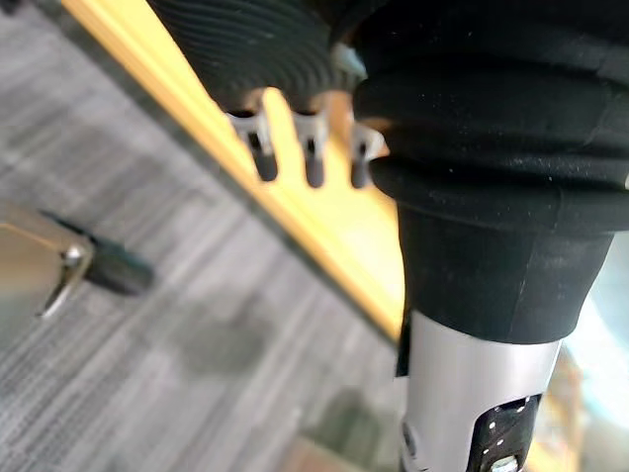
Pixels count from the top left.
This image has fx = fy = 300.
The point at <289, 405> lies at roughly 63.7 cm from the camera.
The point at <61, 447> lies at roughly 42.6 cm from the camera.
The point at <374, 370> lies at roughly 79.7 cm from the camera.
